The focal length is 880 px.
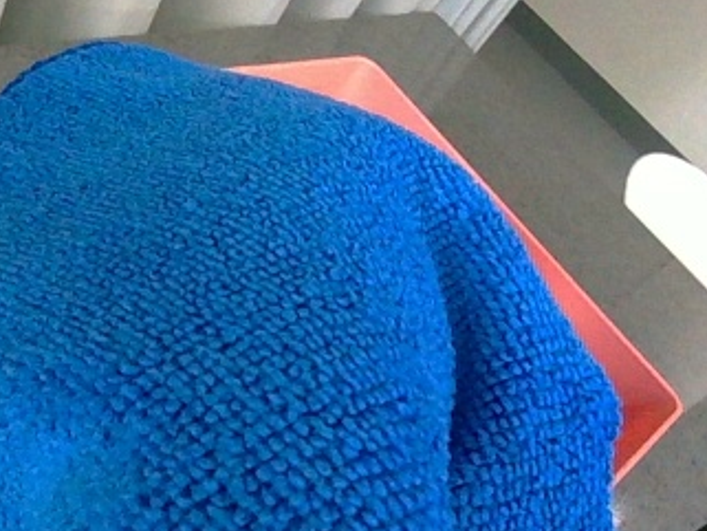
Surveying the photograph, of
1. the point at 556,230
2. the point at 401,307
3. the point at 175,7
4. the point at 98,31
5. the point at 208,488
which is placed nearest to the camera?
the point at 208,488

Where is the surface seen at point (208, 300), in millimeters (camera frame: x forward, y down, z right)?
(90, 4, -15)

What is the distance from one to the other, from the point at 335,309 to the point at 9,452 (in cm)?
3.7

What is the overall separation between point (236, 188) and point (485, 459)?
46 mm

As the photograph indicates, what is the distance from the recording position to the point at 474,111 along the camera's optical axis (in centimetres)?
100.9

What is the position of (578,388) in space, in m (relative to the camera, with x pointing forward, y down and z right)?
(0.121, 0.017, 0.030)

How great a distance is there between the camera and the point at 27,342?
0.091m

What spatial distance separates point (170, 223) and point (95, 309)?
16 mm

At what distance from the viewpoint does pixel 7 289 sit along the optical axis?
100mm

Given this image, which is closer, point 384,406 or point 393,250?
point 384,406

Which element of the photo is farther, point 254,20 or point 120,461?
point 254,20

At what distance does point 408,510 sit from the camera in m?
0.073

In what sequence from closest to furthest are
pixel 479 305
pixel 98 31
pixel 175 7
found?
pixel 479 305 < pixel 98 31 < pixel 175 7

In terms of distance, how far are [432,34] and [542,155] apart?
0.201 meters

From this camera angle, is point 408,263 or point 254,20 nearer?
point 408,263

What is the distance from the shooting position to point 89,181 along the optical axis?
11.7 centimetres

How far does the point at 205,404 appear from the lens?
7.7cm

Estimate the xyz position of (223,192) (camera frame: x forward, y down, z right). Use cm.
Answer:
(10.9, -0.9, -1.6)

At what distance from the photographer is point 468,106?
1.007 metres

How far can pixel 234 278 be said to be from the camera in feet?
0.306

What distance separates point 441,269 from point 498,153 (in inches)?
34.23

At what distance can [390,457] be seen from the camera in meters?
0.076

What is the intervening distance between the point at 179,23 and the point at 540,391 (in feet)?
2.285
